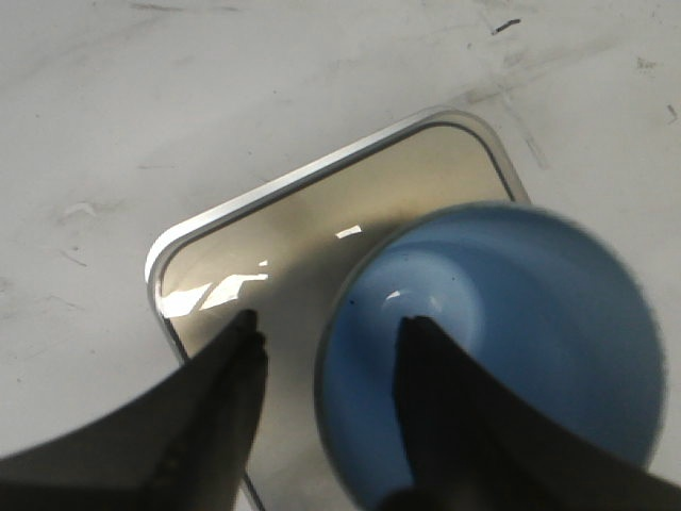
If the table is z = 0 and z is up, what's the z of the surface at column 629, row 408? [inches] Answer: 4.2 in.
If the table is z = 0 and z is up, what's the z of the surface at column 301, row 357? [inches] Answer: 1.4 in.
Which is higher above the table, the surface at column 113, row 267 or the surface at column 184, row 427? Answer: The surface at column 184, row 427.
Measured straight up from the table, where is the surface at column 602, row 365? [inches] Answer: 3.7 in.
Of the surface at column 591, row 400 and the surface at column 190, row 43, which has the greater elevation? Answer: The surface at column 591, row 400.
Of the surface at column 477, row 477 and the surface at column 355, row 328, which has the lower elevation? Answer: The surface at column 355, row 328.
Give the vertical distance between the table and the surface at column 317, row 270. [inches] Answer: 1.5 in.
